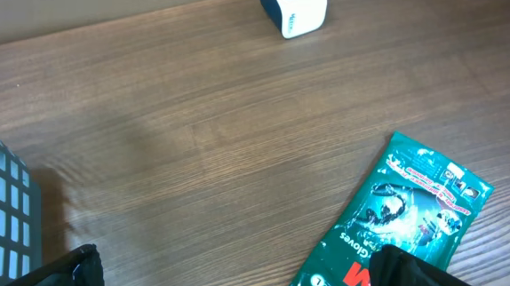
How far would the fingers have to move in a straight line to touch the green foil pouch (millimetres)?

~354 mm

